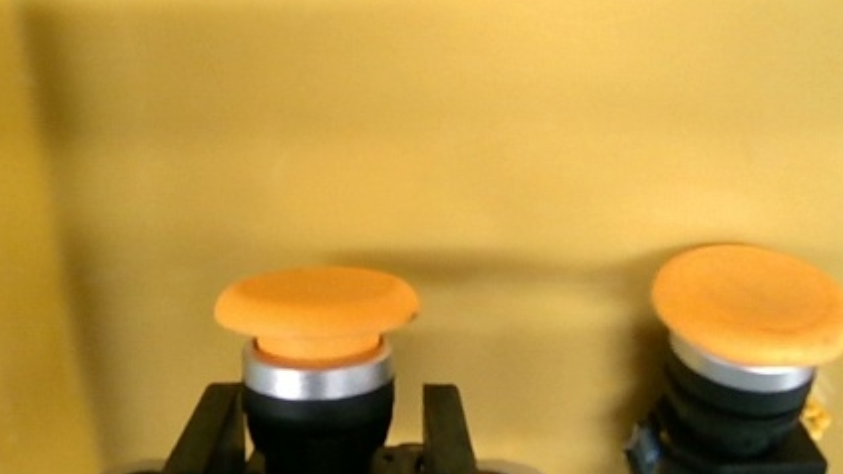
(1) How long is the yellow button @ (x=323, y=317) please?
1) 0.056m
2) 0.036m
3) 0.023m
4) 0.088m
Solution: 2
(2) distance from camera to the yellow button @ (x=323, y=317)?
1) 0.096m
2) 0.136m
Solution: 2
